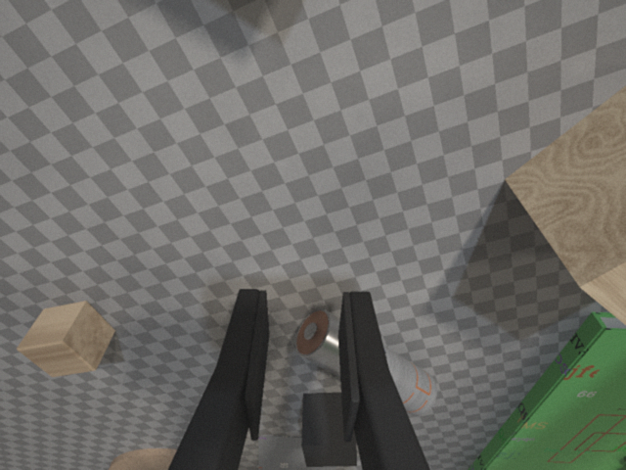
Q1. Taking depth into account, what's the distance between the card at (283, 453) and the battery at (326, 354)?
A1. My estimate is 14.8 cm.

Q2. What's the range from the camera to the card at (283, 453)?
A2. Roughly 25.8 cm from the viewpoint.

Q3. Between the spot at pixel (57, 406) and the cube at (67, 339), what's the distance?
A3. Roughly 10.7 cm in a straight line.

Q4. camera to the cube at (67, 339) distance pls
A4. 14.9 cm or so.

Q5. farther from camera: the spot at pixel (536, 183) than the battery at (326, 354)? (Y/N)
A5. N

